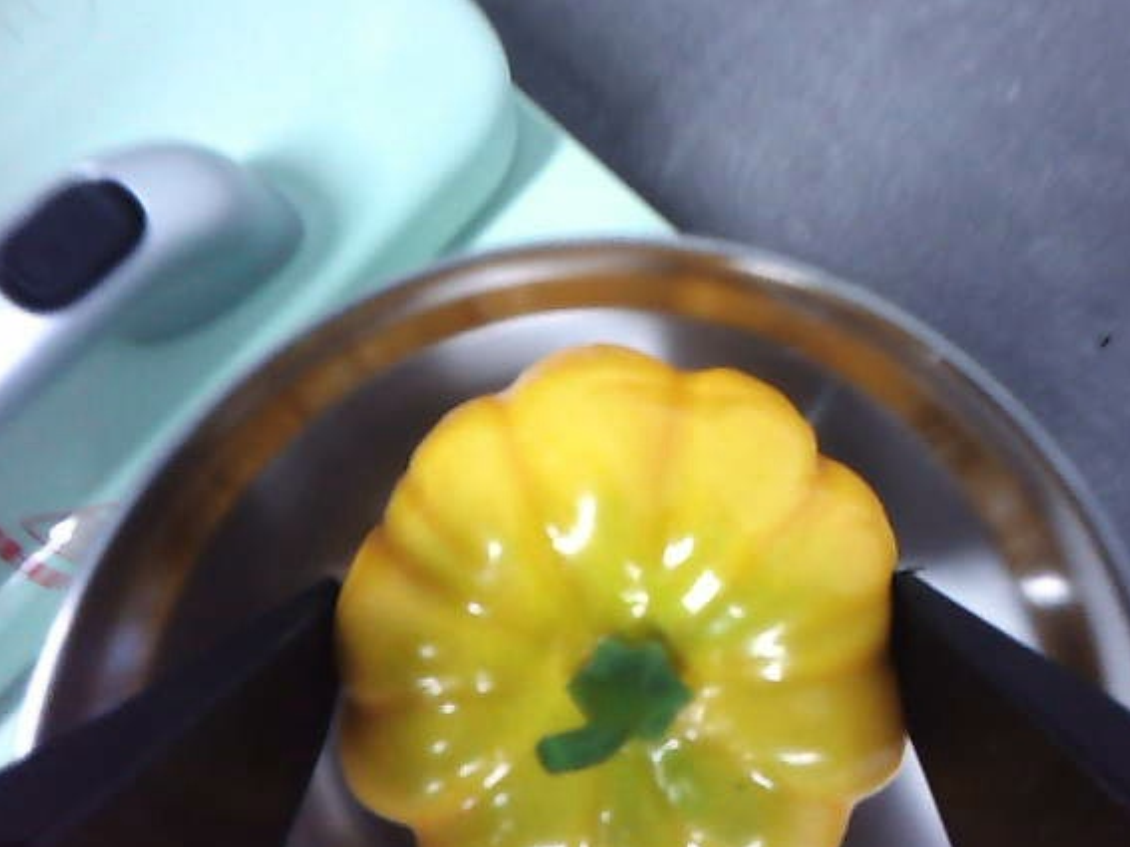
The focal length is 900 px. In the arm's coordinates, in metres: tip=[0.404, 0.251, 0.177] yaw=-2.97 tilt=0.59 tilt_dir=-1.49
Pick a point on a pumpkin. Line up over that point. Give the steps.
Pumpkin: at (630, 686)
Going straight down, the gripper lands at: (621, 607)
Error right in the image: about -0.001 m
Error up in the image: about -0.009 m
Image right, in the arm's axes = (cos(yaw), sin(yaw)) = (cos(-2.97), sin(-2.97)) = (-0.985, -0.171)
Image up, in the arm's axes = (-sin(yaw), cos(yaw)) = (0.171, -0.985)
Move = error right * image right + error up * image up = -0.001 * (-0.985, -0.171) + (-0.009) * (0.171, -0.985) = (-0.001, 0.009) m
Goal = tip + move = (0.404, 0.251) + (-0.001, 0.009) = (0.403, 0.260) m
Distance to move = sqrt((-0.001)^2 + 0.009^2) = 0.009 m
Lined up before moving (within 0.02 m)? 0.009 < 0.02, so yes
